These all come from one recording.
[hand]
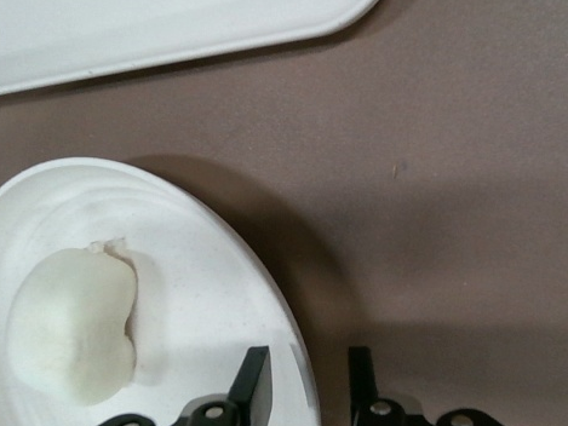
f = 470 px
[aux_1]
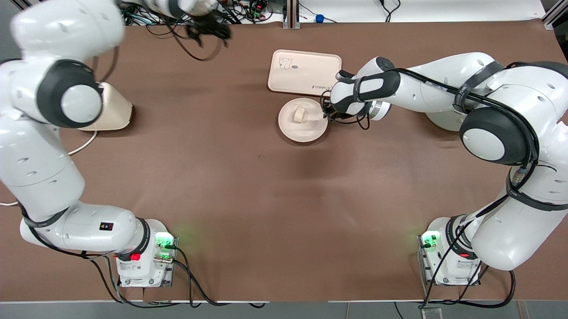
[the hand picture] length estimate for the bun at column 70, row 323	6.2 cm.
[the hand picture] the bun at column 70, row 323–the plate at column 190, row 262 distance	5.1 cm.
